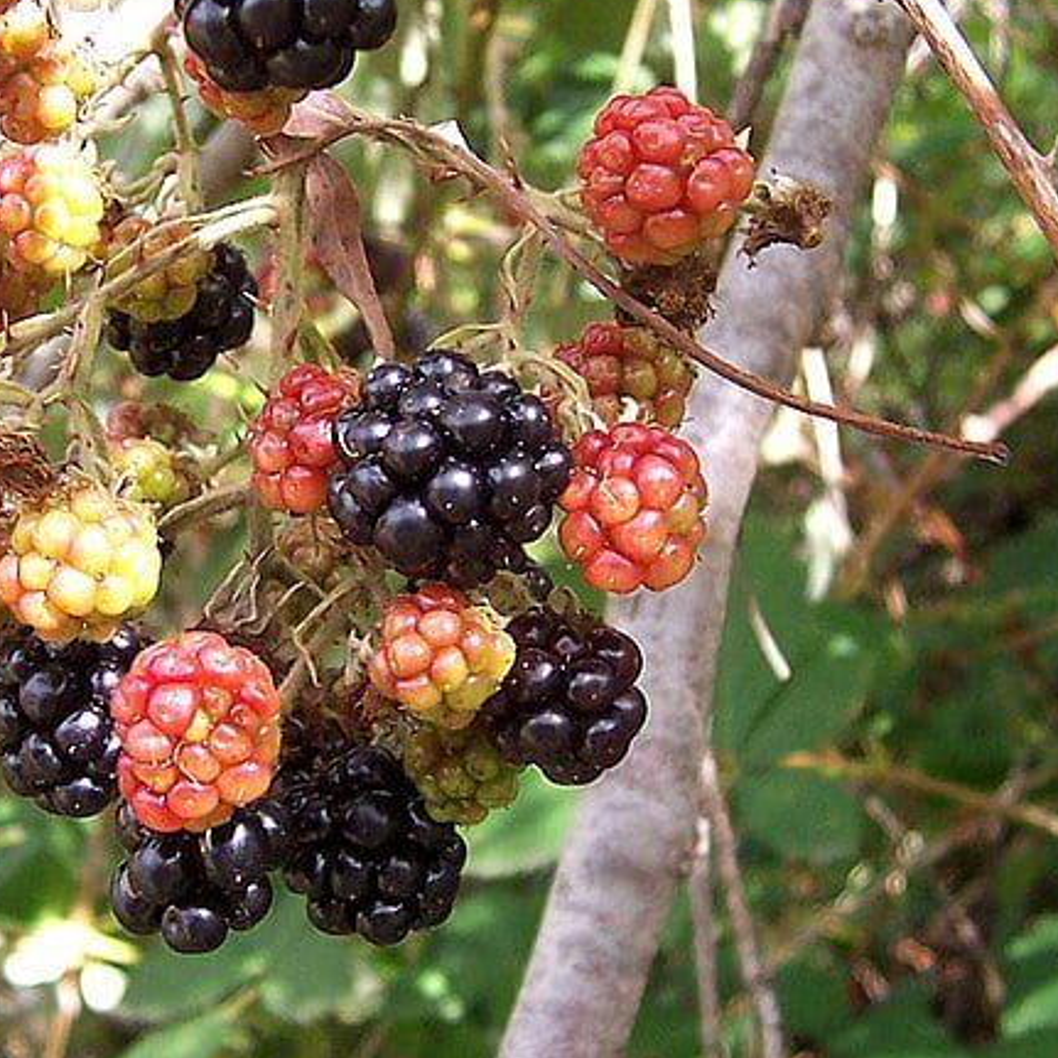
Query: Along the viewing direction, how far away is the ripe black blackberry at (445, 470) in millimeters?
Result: roughly 204 millimeters
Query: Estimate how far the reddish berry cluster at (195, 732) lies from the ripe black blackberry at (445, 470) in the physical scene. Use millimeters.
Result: roughly 30 millimeters
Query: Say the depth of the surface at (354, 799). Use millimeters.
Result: roughly 227 millimeters
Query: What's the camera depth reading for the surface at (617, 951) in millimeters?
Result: roughly 260 millimeters
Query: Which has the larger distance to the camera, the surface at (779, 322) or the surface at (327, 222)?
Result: the surface at (779, 322)
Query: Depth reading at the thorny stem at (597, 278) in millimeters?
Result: roughly 212 millimeters
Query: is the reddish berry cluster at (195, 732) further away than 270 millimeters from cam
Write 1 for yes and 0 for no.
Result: 0
